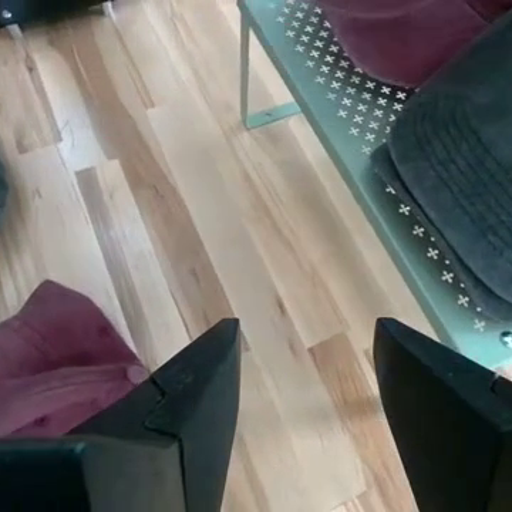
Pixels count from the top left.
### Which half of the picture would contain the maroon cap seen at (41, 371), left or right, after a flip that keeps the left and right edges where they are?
Left

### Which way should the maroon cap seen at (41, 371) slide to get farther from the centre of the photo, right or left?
Left

